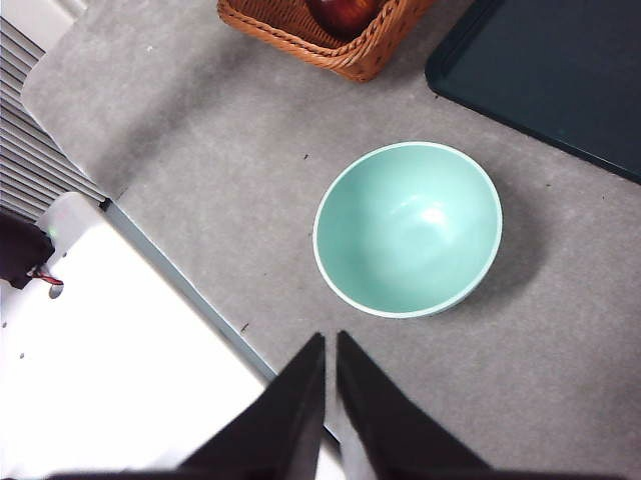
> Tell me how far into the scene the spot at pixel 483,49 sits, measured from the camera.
37.2cm
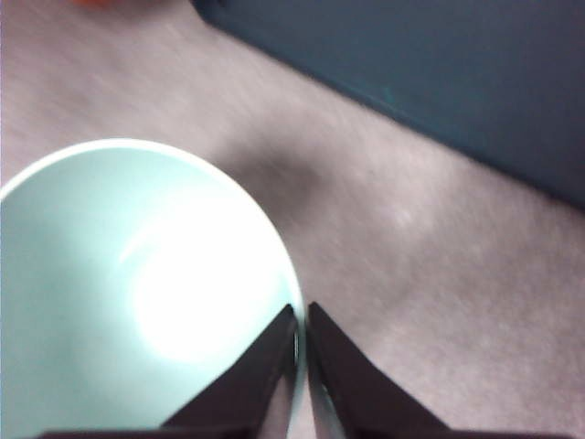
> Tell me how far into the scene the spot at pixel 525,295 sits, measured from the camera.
18.1cm
